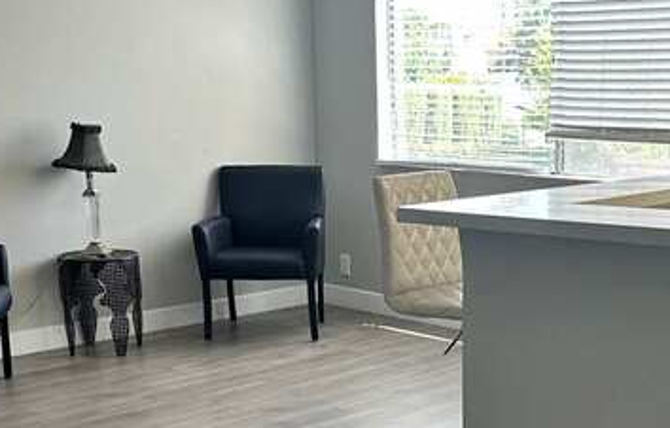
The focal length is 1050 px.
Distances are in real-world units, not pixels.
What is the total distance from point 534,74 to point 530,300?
114 inches

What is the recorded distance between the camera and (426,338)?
18.1 feet

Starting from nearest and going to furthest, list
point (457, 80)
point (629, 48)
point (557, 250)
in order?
point (557, 250)
point (629, 48)
point (457, 80)

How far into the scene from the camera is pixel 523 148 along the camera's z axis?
5334 millimetres

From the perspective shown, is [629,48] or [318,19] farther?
[318,19]

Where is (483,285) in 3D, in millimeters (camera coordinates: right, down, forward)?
(372, 178, 2616)

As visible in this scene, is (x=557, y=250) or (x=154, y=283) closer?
(x=557, y=250)

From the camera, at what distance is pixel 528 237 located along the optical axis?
2.51 metres

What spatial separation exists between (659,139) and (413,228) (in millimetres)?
1266

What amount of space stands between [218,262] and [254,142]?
944 millimetres

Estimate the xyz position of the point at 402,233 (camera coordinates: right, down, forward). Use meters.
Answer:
(0.28, 0.08, 4.31)

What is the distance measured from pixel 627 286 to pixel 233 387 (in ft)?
8.77

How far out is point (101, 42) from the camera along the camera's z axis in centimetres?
539

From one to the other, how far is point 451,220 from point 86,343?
3.29 meters

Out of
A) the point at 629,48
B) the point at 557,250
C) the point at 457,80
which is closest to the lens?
the point at 557,250

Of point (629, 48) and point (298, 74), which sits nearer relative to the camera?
point (629, 48)

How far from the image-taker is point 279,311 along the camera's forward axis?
617 centimetres

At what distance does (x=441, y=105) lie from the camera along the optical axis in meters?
5.73

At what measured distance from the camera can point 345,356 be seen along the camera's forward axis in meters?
5.17

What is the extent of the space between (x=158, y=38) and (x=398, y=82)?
1.35 m

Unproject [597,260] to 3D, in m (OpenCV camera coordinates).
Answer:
(0.60, 0.11, 2.38)

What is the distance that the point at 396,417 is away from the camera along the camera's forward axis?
14.0 ft

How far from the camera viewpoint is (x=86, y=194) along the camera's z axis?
5270 mm
